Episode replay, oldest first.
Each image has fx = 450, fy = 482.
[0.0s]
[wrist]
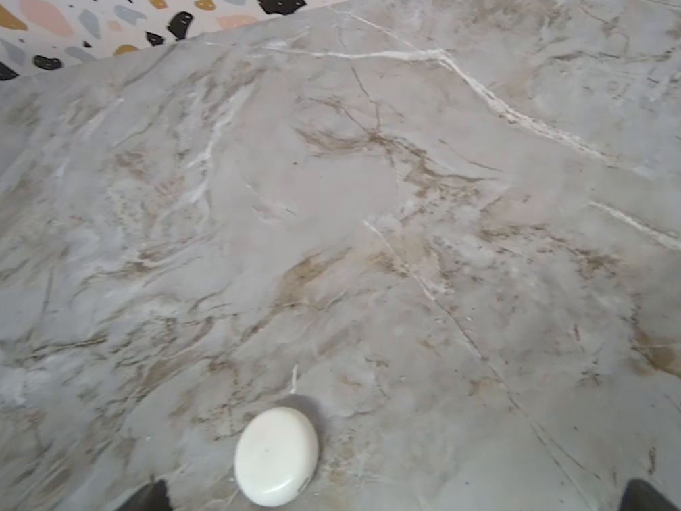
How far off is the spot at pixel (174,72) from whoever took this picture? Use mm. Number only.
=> 569
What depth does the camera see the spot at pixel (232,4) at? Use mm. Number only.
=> 576
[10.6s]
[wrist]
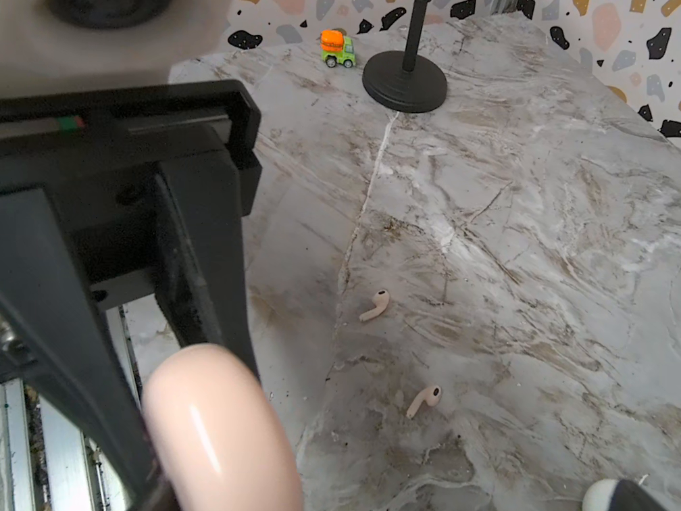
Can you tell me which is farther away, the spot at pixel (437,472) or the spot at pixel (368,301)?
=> spot at pixel (368,301)
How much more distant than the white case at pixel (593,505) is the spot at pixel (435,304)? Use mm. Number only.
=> 106
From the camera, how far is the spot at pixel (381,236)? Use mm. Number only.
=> 452
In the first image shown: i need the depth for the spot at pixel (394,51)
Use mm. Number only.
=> 429
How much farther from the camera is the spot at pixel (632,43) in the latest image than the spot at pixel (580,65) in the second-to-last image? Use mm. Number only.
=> 298
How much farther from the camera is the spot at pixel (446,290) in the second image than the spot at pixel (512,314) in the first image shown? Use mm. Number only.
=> 154
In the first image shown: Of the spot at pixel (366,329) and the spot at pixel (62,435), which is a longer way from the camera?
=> spot at pixel (62,435)
